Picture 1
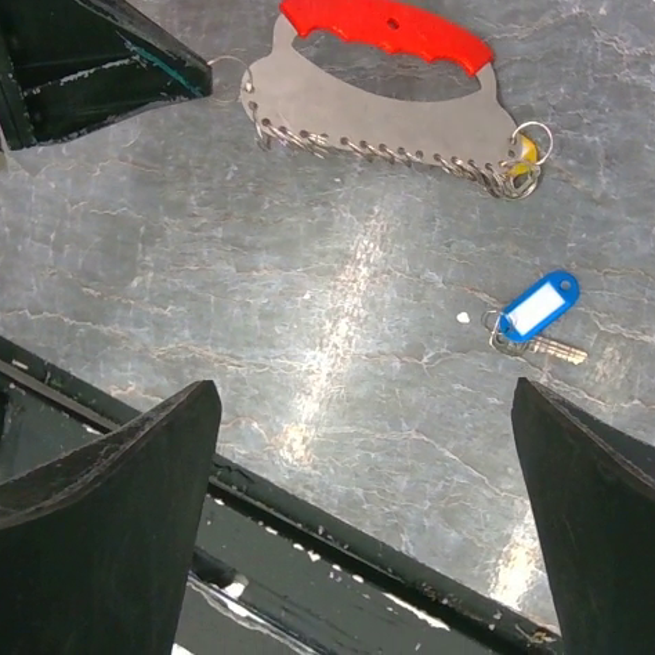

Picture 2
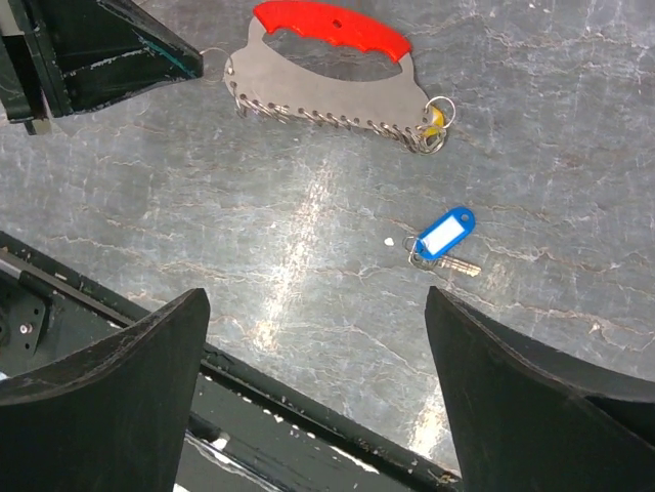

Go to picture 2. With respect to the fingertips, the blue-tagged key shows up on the right side of the frame.
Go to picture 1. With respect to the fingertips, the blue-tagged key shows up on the right side of the frame.
